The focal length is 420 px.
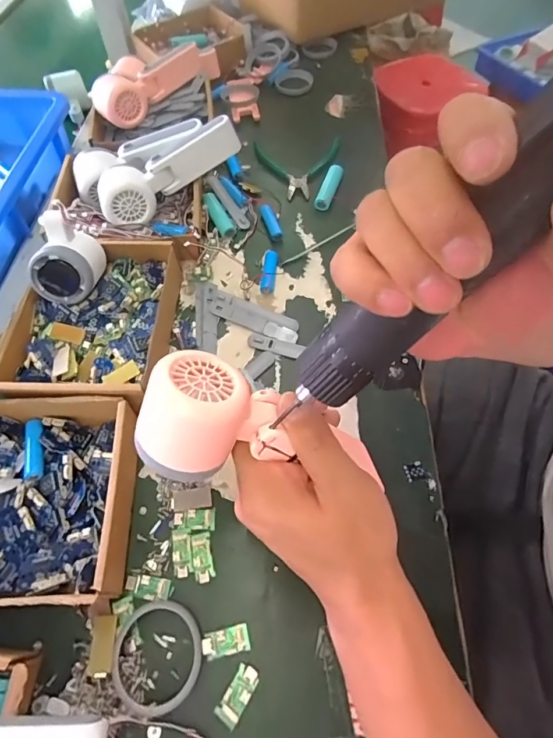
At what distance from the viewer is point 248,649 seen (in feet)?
1.073

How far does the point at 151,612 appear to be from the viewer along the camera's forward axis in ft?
1.088

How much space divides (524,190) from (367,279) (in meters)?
0.064

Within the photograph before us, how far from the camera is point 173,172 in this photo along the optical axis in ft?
1.392

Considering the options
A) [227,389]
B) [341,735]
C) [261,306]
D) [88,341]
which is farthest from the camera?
[261,306]

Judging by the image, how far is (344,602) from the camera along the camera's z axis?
0.868ft

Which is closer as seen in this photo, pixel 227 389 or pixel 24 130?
pixel 227 389

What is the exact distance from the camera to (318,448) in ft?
0.815

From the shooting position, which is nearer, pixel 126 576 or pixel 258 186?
pixel 126 576

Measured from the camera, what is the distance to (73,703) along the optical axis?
31.1 centimetres

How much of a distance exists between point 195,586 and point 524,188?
0.326m

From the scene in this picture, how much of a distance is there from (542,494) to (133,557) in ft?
1.281

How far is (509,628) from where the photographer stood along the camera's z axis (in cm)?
45.3

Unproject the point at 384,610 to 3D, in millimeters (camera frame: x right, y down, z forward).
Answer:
(54, 121, 258)

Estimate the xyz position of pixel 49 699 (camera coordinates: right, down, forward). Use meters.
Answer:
(-0.153, 0.210, 0.312)

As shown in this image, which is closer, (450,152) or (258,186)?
(450,152)

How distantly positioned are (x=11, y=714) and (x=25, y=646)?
6.3cm

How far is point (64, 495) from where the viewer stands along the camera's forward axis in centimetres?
34.3

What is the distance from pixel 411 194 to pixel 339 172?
0.394 meters

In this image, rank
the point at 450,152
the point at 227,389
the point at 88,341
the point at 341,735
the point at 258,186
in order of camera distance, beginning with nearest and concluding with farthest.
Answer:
the point at 450,152, the point at 227,389, the point at 341,735, the point at 88,341, the point at 258,186

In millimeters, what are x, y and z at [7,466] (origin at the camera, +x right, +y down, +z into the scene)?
(-217, 72, 340)

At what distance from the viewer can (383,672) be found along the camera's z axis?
0.255 m

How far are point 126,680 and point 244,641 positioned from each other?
81mm
